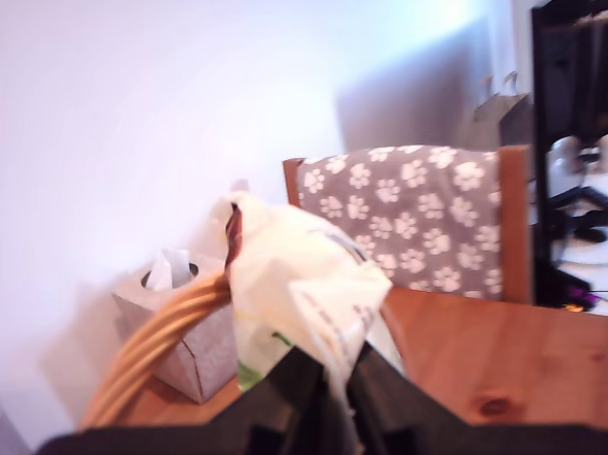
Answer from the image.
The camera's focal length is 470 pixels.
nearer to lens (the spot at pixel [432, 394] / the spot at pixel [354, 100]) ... spot at pixel [432, 394]
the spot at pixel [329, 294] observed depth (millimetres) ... 109
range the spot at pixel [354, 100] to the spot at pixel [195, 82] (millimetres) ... 381
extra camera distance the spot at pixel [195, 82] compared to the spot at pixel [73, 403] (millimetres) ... 88
